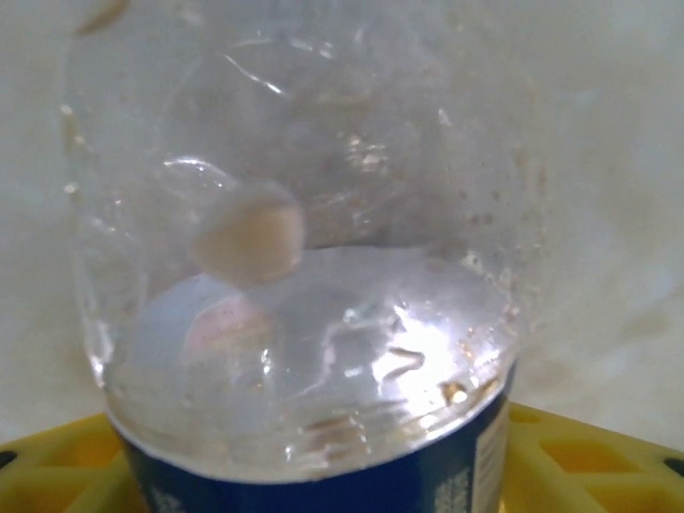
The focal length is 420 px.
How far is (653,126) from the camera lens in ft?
0.28

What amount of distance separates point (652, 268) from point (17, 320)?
0.14 meters

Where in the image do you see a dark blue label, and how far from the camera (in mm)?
(321,496), 50 mm

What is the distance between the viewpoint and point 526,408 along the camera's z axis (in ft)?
0.27

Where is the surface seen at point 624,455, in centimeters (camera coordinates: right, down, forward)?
(4.6, 3.1, 6.5)

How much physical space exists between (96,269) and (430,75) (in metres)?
0.08

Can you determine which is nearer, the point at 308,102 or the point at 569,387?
the point at 308,102

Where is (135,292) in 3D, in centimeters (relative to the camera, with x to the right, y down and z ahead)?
(-4.3, 0.7, 8.9)

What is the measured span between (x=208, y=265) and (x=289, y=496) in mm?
51

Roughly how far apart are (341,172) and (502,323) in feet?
0.17

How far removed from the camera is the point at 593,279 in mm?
100

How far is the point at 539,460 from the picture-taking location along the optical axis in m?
0.06

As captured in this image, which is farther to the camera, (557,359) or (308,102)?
(557,359)

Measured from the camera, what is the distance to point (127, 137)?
78 millimetres

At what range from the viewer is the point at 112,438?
0.07m

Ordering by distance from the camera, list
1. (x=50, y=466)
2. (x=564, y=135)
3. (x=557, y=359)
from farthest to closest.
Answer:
(x=557, y=359), (x=564, y=135), (x=50, y=466)

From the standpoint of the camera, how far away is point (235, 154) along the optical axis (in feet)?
0.27

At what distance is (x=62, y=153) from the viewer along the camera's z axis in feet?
0.25
